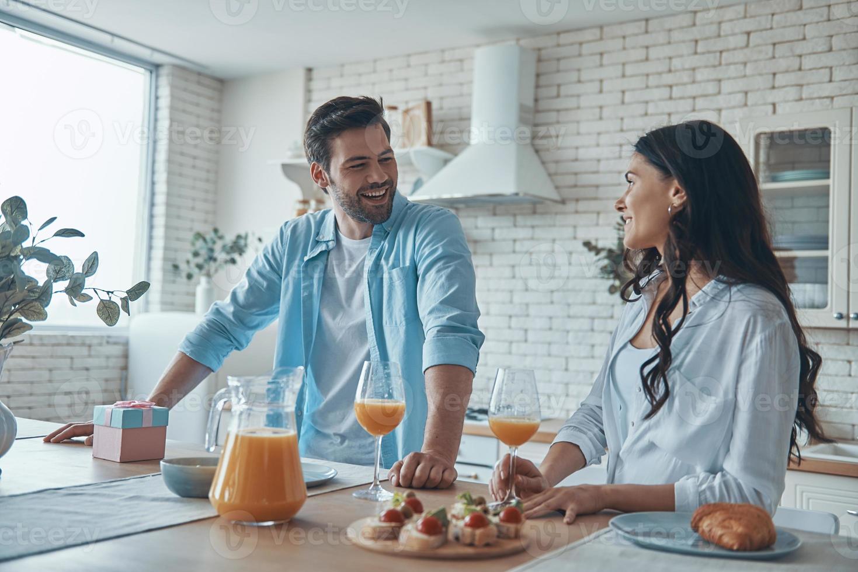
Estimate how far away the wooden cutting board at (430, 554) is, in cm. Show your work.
Opposite edges: (346, 532), (522, 552)
True size ≈ 22.3 cm
Apparent size = √((522 - 346)² + (552 - 532)²) = 177 px
Focal length ≈ 800 px
Depth = focal length · true size / apparent size = 800 · 22.3 / 177 = 100.8 cm
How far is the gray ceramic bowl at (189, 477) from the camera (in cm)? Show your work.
Opposite edges: (160, 471), (215, 471)
True size ≈ 8.8 cm
Apparent size = 215 - 160 = 55 px
Depth = focal length · true size / apparent size = 800 · 8.8 / 55 = 128.0 cm
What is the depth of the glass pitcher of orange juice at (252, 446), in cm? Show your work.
Opposite edges: (254, 376), (259, 525)
True size ≈ 20.7 cm
Apparent size = √((259 - 254)² + (525 - 376)²) = 149 px
Depth = focal length · true size / apparent size = 800 · 20.7 / 149 = 111.1 cm
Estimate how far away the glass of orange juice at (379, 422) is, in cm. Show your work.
Opposite edges: (380, 361), (379, 501)
True size ≈ 23.6 cm
Apparent size = √((380 - 379)² + (501 - 361)²) = 140 px
Depth = focal length · true size / apparent size = 800 · 23.6 / 140 = 134.9 cm
